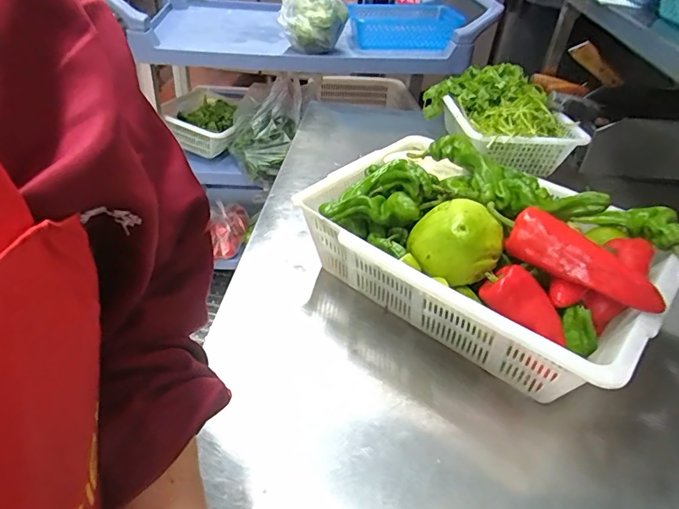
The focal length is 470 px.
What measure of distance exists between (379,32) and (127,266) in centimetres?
132.9

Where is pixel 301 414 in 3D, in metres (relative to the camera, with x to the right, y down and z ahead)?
(-0.051, 0.211, 0.620)

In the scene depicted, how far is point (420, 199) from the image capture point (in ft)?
1.752

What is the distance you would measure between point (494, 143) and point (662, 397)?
461 millimetres

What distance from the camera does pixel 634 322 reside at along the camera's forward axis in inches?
18.44

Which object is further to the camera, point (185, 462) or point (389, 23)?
point (389, 23)

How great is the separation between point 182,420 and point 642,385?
517 mm

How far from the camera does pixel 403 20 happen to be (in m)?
1.463

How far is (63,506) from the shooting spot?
7.12 inches

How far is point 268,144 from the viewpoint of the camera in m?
1.284

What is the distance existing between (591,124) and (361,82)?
3.465ft

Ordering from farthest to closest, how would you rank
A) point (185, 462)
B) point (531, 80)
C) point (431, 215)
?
point (531, 80) > point (431, 215) > point (185, 462)

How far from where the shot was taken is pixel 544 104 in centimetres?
98.1

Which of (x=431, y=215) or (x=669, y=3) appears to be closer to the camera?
(x=431, y=215)

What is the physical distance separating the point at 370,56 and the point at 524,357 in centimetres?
108.9

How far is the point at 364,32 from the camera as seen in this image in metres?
1.321

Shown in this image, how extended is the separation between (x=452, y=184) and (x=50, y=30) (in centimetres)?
50.0

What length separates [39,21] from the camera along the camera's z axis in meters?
0.159

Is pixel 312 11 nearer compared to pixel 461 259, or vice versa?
pixel 461 259

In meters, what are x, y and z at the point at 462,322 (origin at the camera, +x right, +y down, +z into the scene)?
(0.127, 0.071, 0.500)

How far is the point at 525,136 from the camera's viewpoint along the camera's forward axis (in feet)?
2.840

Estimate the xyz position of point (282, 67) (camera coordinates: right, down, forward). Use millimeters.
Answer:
(-162, -529, 1323)

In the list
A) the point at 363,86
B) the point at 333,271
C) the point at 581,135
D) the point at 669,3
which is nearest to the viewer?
the point at 333,271
